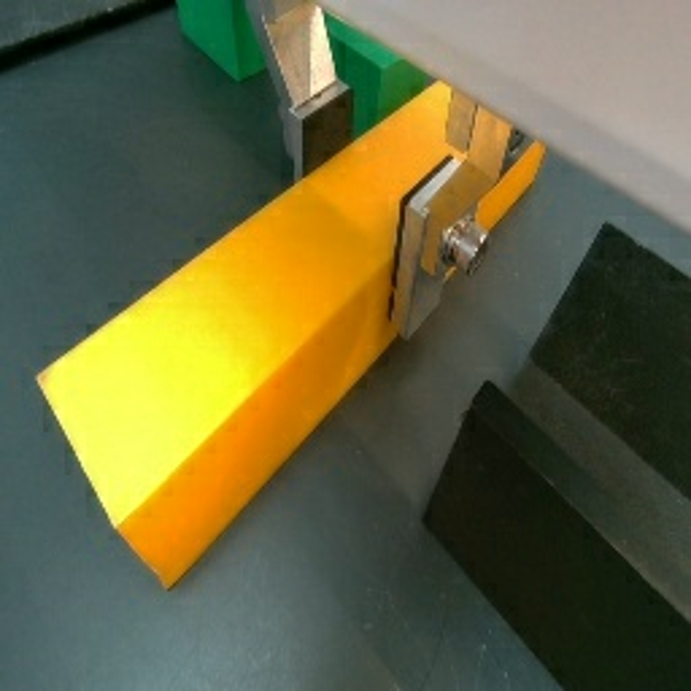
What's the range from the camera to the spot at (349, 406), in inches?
5.5 inches
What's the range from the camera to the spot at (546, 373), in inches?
5.5 inches
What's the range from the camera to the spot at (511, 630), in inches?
4.3 inches
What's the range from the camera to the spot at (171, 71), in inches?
9.2 inches
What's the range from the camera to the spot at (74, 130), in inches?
8.0 inches
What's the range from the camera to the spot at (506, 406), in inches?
3.3 inches
